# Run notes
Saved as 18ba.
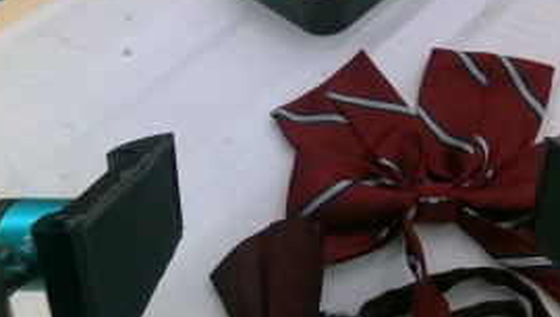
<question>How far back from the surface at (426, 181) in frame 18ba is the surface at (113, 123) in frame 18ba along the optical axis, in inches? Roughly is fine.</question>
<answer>My estimate is 2 inches.</answer>
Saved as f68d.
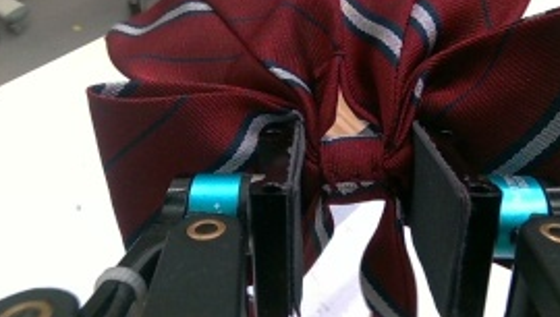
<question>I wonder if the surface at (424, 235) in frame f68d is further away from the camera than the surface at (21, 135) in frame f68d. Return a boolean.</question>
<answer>false</answer>
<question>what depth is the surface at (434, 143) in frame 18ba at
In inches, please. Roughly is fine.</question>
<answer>It's roughly 8 inches from the lens.</answer>
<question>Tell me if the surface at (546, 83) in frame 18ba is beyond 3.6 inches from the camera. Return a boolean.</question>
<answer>true</answer>
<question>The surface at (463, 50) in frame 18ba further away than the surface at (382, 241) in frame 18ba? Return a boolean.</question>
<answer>true</answer>
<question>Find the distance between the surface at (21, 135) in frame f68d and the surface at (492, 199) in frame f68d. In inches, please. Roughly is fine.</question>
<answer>Approximately 13 inches.</answer>
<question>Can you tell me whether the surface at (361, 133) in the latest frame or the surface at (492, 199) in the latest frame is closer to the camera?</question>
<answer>The surface at (492, 199) in the latest frame sits closer.</answer>
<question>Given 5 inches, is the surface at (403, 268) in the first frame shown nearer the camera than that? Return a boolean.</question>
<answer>false</answer>
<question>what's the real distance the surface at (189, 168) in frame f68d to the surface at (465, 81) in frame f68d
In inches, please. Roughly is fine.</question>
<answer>I'd say 2 inches.</answer>
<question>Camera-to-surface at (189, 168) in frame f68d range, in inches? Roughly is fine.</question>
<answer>4 inches or so.</answer>
